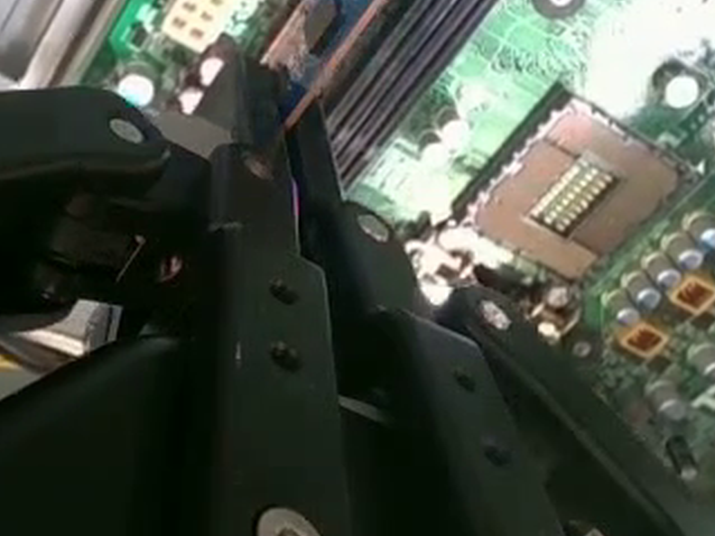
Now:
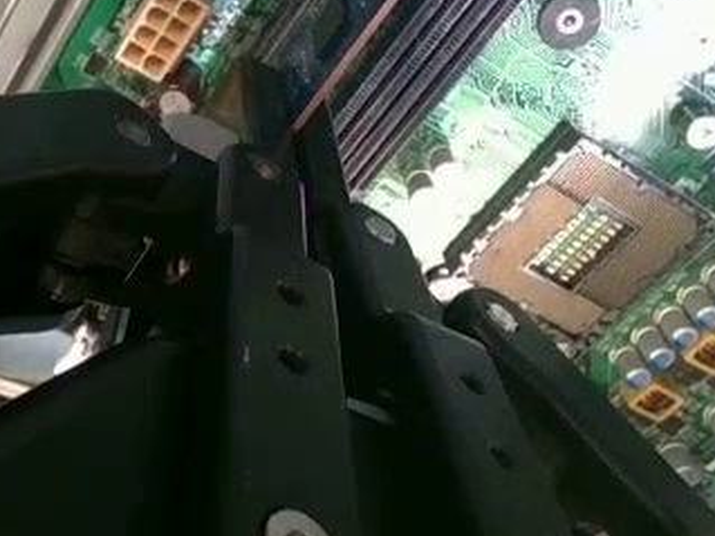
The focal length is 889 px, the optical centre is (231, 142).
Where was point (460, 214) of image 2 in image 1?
[466, 169]
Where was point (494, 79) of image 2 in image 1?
[494, 46]
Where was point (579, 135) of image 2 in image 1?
[570, 96]
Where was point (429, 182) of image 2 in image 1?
[438, 140]
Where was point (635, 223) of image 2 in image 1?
[622, 175]
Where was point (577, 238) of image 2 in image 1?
[571, 190]
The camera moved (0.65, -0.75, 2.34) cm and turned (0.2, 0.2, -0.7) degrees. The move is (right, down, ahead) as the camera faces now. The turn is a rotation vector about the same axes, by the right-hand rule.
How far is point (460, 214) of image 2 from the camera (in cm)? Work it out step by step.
Same point in image 1: (466, 169)
Lens distortion: small
Without the rotation = (466, 169) rotated by (-0.2, -0.2, 0.7) degrees = (462, 175)
Parallax in y = 175 - 214 = -39 px
Pixels from centre = 175 - 142 = 33 px
Depth = (focal length × move down - pixels from centre × move ahead) / parallax = (889 × (-0.75) - 33 × 2.34) / (-39) = (-666.75 - 77.22) / (-39) = -743.97 / (-39) = 19.1 cm
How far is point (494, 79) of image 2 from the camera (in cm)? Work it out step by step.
Same point in image 1: (494, 46)
Lens distortion: small
Without the rotation = (494, 46) rotated by (-0.2, -0.2, 0.7) degrees = (492, 52)
Parallax in y = 52 - 79 = -27 px
Pixels from centre = 52 - 142 = -90 px
Depth = (focal length × move down - pixels from centre × move ahead) / parallax = (889 × (-0.75) - (-90) × 2.34) / (-27) = (-666.75 - (-210.6)) / (-27) = -456.15 / (-27) = 16.9 cm
